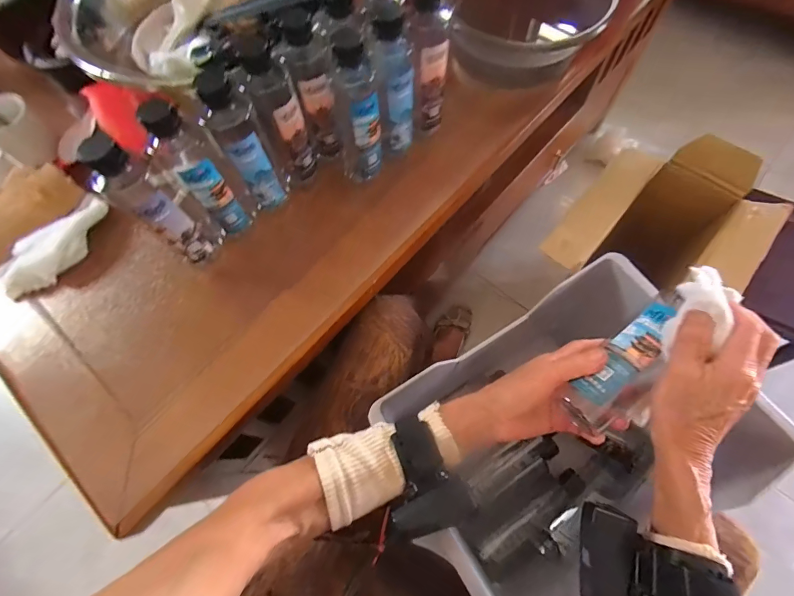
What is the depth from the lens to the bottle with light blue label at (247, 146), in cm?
43.2
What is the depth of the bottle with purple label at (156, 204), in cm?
40.8
